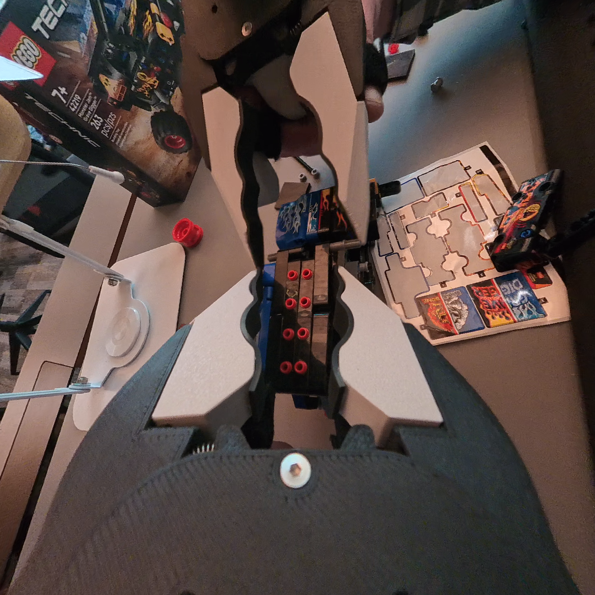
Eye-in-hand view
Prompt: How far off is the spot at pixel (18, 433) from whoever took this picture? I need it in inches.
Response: The camera is 14.4 in from the spot at pixel (18, 433).

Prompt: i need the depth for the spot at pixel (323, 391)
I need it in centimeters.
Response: The depth is 10.9 cm.

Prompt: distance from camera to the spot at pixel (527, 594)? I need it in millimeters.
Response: That's 36 mm.

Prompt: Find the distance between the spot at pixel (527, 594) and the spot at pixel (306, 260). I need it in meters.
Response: Approximately 0.122 m.

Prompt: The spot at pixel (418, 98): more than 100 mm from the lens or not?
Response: yes

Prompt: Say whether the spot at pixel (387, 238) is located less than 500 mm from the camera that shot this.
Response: yes

